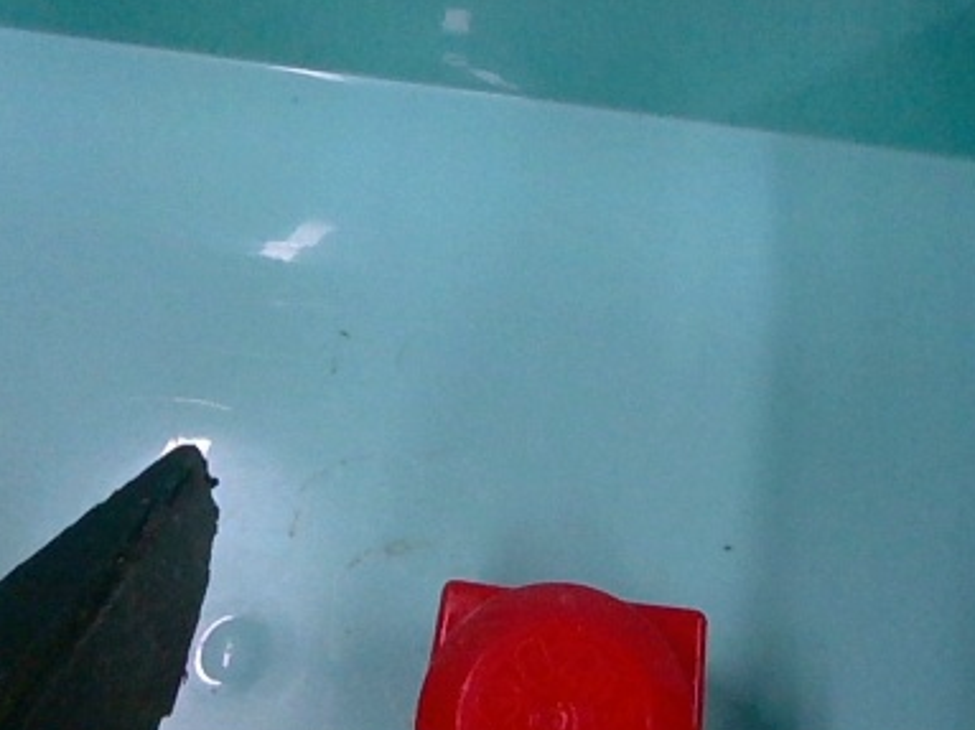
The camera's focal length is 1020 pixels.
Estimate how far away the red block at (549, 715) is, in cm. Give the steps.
Actual size ≈ 2.8 cm
Edge pixels: (417, 711), (705, 720)
Size in the image = √((705 - 417)² + (720 - 711)²) = 288 px
Distance = focal length · actual size / size in the image = 1020 · 2.8 / 288 = 9.9 cm
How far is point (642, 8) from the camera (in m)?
0.174
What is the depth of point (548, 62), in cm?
18.9
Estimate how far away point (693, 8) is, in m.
0.172
